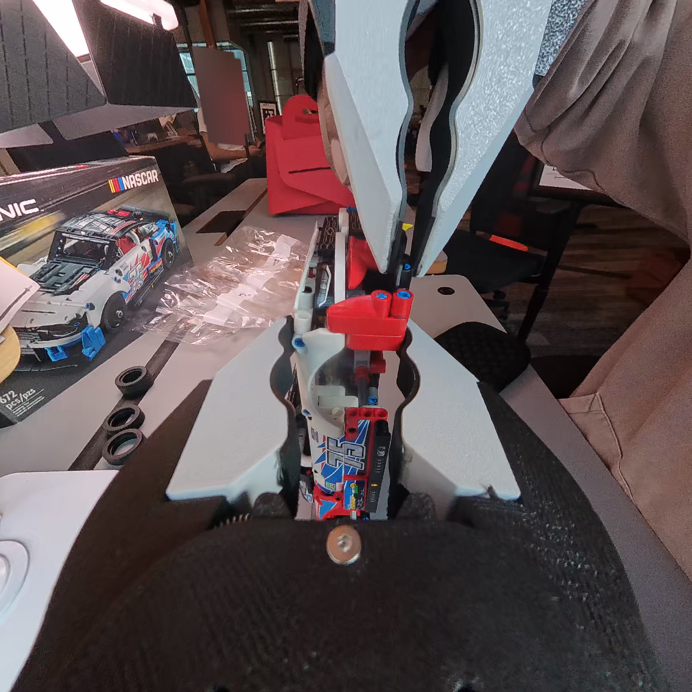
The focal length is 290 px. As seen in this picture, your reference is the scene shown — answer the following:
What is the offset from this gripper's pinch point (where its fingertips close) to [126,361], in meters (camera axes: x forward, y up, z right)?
(0.331, -0.040, -0.366)

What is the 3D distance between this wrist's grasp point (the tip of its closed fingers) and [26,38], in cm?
35.8

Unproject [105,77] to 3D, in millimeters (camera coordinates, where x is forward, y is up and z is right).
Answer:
(257, 238, -213)

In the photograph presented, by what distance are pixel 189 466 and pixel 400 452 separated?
0.051m

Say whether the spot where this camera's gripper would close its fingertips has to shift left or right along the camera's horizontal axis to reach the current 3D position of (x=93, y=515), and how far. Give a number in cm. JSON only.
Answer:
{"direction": "left", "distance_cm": 5.0}

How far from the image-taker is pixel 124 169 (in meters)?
0.460

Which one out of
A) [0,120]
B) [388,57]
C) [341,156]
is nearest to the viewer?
[388,57]

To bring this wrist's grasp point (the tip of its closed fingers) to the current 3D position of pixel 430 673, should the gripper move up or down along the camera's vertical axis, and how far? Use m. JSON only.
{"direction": "down", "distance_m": 0.057}

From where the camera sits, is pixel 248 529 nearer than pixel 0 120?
Yes

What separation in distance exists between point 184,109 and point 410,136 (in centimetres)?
549.0

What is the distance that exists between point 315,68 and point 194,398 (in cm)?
12.2

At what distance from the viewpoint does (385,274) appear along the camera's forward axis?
0.386 ft

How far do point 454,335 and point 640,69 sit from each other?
1.063 ft

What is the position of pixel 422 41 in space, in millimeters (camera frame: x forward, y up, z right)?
(121, 127, 32)

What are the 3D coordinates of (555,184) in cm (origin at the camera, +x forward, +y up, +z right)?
(67.9, 37.8, 49.1)

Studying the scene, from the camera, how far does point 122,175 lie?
0.456 m

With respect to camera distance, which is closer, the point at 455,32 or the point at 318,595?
the point at 318,595

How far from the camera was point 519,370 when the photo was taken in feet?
1.387

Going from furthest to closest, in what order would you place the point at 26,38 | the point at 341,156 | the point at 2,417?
the point at 2,417
the point at 26,38
the point at 341,156

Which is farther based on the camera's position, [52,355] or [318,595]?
[52,355]

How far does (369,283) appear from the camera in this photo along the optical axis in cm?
12.1

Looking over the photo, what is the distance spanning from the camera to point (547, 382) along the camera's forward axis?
0.490 m

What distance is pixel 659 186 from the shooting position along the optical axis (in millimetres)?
270

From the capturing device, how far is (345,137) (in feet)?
0.299

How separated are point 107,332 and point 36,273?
0.125 meters

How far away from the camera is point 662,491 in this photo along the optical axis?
0.262 m

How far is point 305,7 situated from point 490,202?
162.5cm
